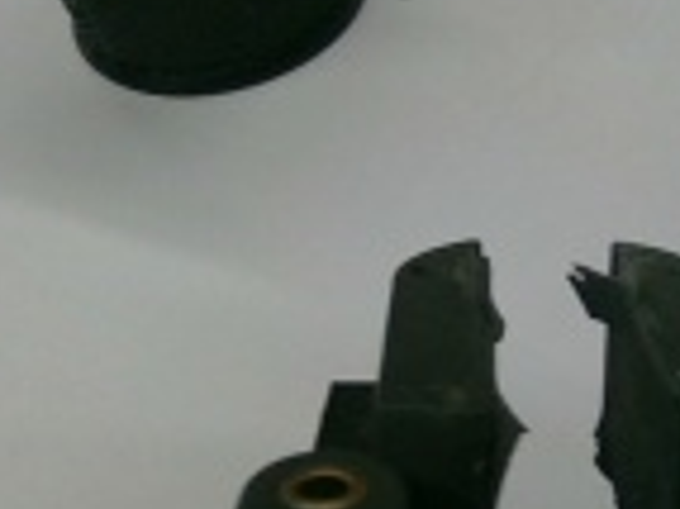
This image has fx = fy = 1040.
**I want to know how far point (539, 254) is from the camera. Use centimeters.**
22.0 cm

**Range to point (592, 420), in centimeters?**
19.3 cm

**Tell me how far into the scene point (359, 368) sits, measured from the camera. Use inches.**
8.3 in

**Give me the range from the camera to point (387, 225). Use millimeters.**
233 mm

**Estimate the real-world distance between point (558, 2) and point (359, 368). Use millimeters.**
123 mm

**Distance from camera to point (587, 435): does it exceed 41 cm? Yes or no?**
no

